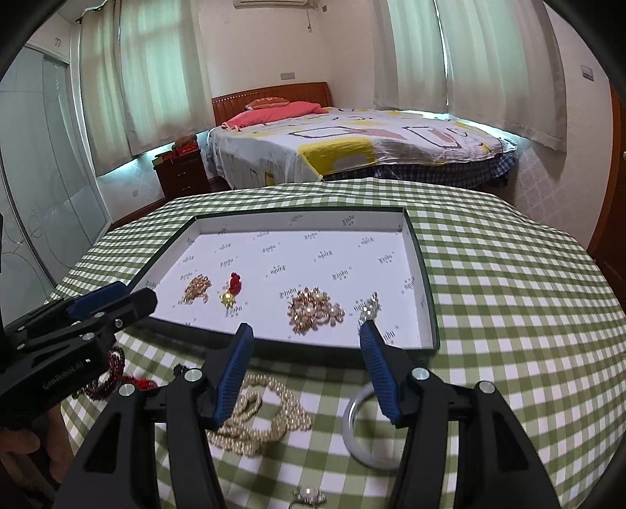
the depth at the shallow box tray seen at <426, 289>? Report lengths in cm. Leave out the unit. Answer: 18.6
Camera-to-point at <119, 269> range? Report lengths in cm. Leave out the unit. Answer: 34.4
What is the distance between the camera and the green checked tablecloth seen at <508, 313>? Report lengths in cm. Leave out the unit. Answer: 18.0
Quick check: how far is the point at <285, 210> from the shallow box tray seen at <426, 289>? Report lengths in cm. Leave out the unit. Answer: 22.2
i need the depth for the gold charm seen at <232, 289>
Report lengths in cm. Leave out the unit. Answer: 25.4
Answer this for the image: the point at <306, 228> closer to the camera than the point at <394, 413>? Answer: No
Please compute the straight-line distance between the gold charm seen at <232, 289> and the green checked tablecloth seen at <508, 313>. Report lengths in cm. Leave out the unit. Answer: 30.2
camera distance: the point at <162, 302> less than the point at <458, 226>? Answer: Yes
